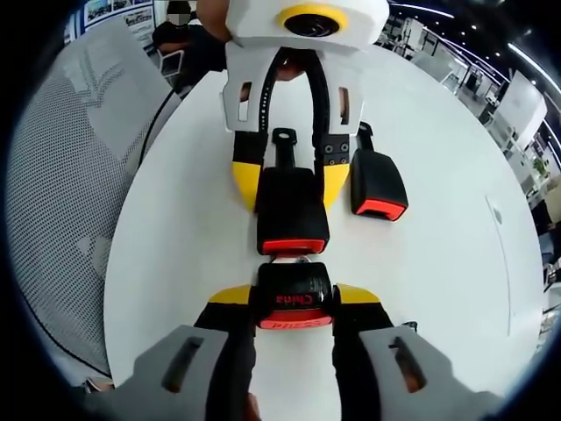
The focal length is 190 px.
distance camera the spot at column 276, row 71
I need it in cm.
about 10 cm
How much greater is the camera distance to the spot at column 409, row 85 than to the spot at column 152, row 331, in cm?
about 33 cm
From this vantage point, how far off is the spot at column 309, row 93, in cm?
about 29 cm
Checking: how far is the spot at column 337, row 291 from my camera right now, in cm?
about 10 cm
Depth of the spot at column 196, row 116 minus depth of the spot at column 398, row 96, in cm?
about -11 cm
